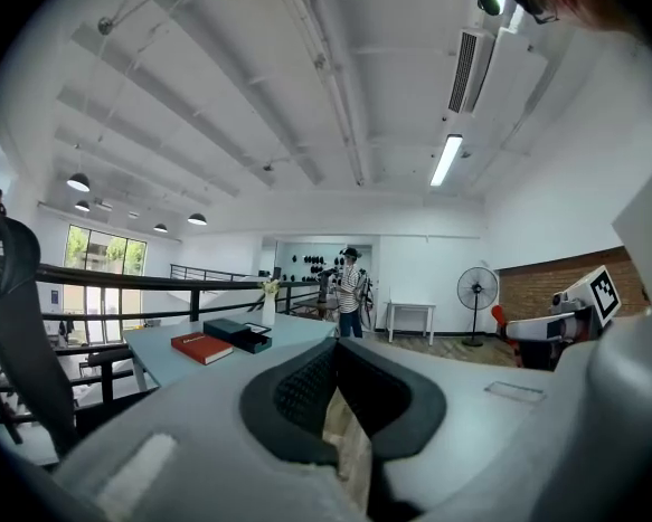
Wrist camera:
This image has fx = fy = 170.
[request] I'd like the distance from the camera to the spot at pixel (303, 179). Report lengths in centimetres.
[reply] Its depth is about 431.9 centimetres.
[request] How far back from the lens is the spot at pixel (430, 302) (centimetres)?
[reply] I'd estimate 318.2 centimetres.
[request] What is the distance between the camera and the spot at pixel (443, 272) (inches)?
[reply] About 124.4 inches from the camera.
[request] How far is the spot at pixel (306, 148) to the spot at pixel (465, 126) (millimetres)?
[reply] Roughly 2910 millimetres in a straight line.
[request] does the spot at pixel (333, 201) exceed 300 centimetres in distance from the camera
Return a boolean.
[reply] True
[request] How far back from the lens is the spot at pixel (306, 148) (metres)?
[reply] The depth is 3.124 metres.
